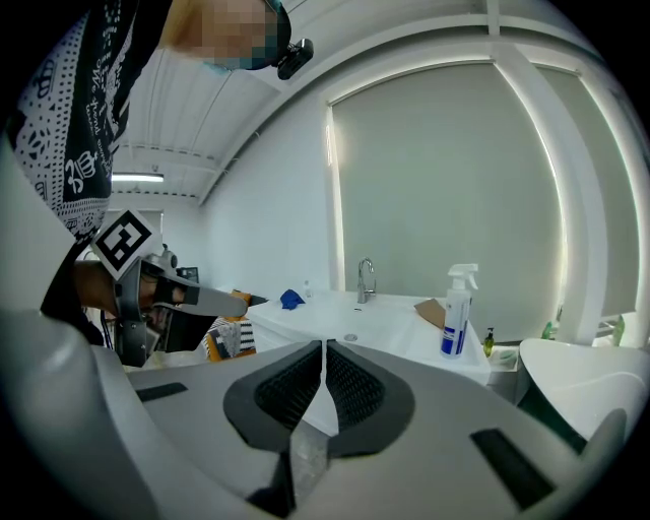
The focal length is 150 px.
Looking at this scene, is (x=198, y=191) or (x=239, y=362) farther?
(x=198, y=191)

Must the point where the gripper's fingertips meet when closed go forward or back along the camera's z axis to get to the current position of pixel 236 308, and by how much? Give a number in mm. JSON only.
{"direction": "forward", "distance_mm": 63}

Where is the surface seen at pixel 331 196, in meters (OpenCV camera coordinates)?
(0.057, -0.520, 1.105)

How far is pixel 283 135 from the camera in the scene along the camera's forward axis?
1.312m

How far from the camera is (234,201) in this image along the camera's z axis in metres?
2.031

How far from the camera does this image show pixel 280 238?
53.93 inches

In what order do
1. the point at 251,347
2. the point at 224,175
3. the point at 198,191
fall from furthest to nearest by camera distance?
the point at 198,191 → the point at 224,175 → the point at 251,347

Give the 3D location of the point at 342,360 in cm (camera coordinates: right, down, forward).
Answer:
(1.1, 5.7, 8.2)

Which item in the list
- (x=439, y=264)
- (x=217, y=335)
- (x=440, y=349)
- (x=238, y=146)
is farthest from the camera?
(x=238, y=146)

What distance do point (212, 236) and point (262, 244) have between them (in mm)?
2078

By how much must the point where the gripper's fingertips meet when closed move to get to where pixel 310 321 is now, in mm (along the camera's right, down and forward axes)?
(-57, 211, 568)

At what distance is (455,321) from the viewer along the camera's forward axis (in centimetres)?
29.9

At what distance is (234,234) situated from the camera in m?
2.032

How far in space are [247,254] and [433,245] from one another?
6.249 ft

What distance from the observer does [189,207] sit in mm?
3091

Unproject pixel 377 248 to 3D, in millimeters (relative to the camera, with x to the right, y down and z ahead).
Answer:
(370, -111, 1022)

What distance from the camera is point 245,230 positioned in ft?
5.929

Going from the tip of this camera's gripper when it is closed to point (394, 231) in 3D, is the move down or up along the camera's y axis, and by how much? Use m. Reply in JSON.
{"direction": "up", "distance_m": 0.274}

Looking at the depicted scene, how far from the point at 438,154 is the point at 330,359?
1.223 meters

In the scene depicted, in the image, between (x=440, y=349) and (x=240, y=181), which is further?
(x=240, y=181)

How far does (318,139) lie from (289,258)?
105.0cm

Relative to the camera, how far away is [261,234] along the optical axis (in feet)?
5.153

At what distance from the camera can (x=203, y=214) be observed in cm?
325.7

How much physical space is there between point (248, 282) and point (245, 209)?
0.959 meters

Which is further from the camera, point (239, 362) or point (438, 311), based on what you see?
point (438, 311)

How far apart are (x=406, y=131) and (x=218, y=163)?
9.940ft

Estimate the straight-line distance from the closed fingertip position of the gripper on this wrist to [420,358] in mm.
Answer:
395
